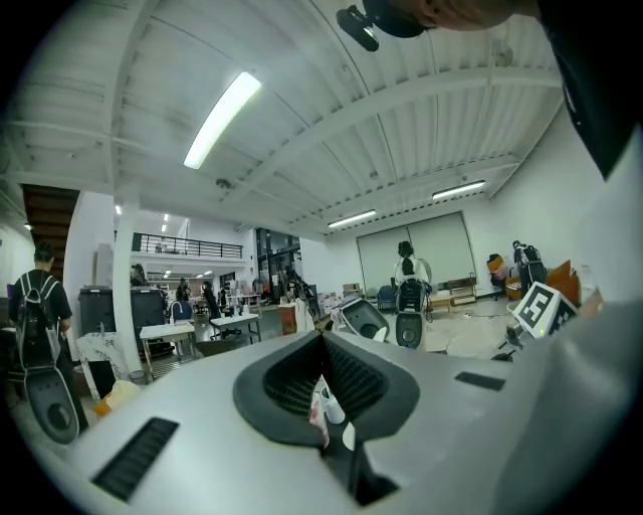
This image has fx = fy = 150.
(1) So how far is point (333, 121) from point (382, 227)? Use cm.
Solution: 378 centimeters.
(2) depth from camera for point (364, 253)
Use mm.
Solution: 4875 millimeters.
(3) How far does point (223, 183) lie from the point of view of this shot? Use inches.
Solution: 62 inches.
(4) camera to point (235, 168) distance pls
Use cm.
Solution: 183 centimeters.
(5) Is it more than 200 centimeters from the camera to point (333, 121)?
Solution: Nope.
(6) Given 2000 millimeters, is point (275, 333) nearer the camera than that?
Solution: Nope.
